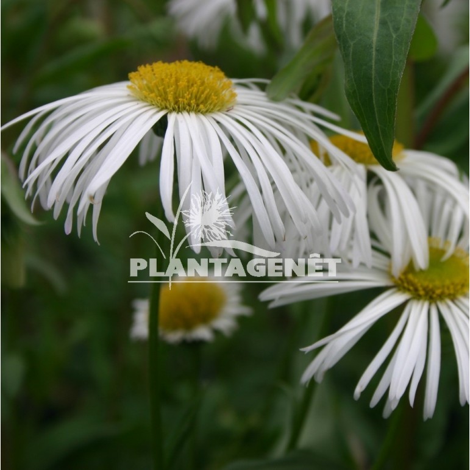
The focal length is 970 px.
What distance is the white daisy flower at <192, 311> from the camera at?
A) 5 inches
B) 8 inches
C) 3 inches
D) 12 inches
B
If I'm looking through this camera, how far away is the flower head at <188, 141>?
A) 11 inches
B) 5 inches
B
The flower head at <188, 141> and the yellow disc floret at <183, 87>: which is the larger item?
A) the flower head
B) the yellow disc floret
A
